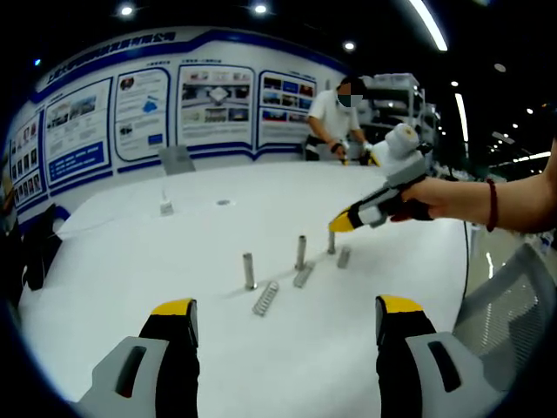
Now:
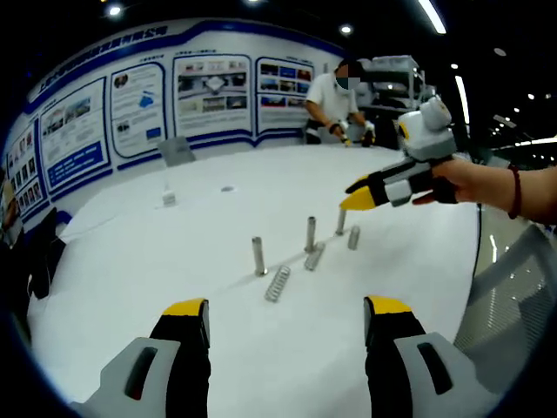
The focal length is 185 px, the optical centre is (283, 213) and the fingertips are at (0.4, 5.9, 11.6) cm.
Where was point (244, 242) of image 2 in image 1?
[235, 256]
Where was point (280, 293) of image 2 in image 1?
[268, 308]
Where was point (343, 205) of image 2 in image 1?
[330, 227]
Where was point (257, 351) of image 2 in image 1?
[243, 360]
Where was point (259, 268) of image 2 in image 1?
[249, 283]
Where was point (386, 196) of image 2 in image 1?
[360, 220]
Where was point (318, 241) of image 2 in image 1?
[307, 259]
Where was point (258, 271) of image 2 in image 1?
[248, 285]
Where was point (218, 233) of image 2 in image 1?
[211, 246]
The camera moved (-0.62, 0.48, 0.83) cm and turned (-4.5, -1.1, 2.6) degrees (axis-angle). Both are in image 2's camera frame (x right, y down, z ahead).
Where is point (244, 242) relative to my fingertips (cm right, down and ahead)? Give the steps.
In image 1: (235, 256)
Lens distortion: small
Without the rotation = (235, 256) rotated by (4.5, 1.1, -2.6) degrees = (241, 243)
Shift in x = 241 - 244 = -3 px, too small to triangulate
Depth: about 30.5 cm
Right of the camera = (x - centre x) * depth / focal length = (244 - 283) * 30.5 / 185 = -6.4 cm
Down from the camera = (y - centre y) * depth / focal length = (242 - 213) * 30.5 / 185 = 4.8 cm
From the fingertips = (right, down, depth) - fingertips = (-6.4, 4.8, 30.5) - (0.4, 5.9, 11.6) = (-6.8, -1.1, 18.9) cm
Would closing now pinch that exact spot? no
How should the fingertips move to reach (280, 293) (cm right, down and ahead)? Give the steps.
In image 1: (268, 308)
Lens distortion: small
Without the rotation = (268, 308) rotated by (4.5, 1.1, -2.6) degrees = (276, 291)
Shift in x = 276 - 280 = -4 px, too small to triangulate
Depth: about 21.2 cm
Right of the camera: about -0.3 cm
Down from the camera: about 9.9 cm
From the fingertips = (right, down, depth) - fingertips = (-0.3, 9.9, 21.2) - (0.4, 5.9, 11.6) = (-0.7, 4.0, 9.6) cm
Would closing now pinch that exact spot? no
